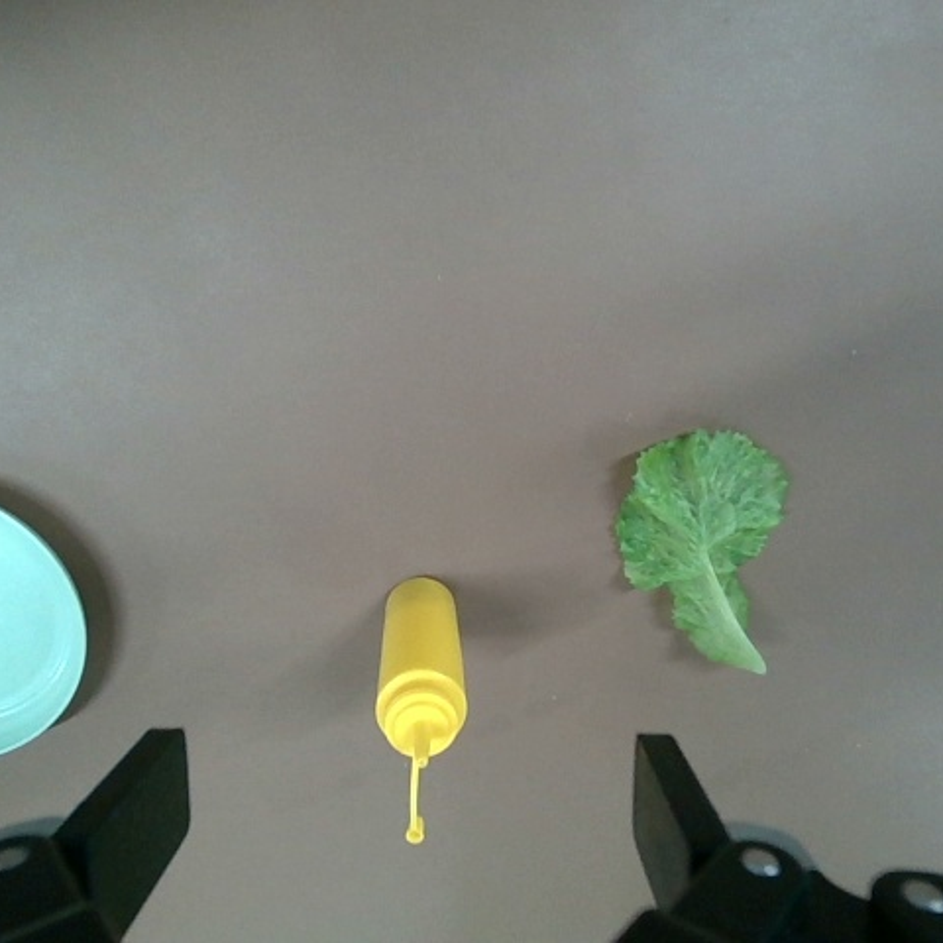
Scanning the image from left to right, would you reach the green lettuce leaf before or after the gripper?
after

In the picture, if the yellow squeeze bottle at (421, 702) slid a little to the left, would the sideways gap between the yellow squeeze bottle at (421, 702) and the green lettuce leaf widen?
yes

Scanning this photo from top to bottom, which of the yellow squeeze bottle at (421, 702) or the green lettuce leaf do you reach last?
the yellow squeeze bottle

